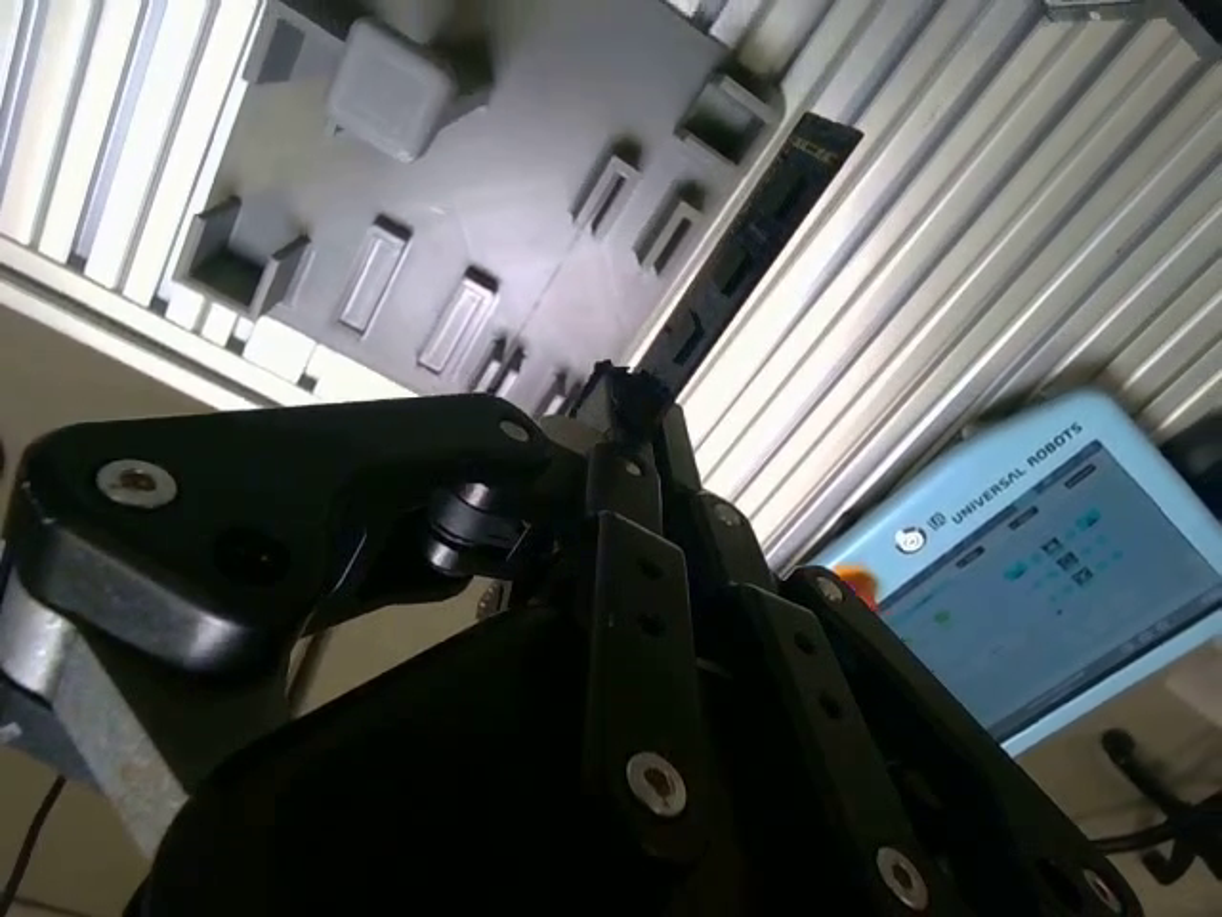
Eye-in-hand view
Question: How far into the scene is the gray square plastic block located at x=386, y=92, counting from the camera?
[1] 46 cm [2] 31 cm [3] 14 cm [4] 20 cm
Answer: [4]

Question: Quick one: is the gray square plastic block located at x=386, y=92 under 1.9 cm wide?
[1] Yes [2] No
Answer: [2]

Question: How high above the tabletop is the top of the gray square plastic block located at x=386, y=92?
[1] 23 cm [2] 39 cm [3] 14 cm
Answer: [3]

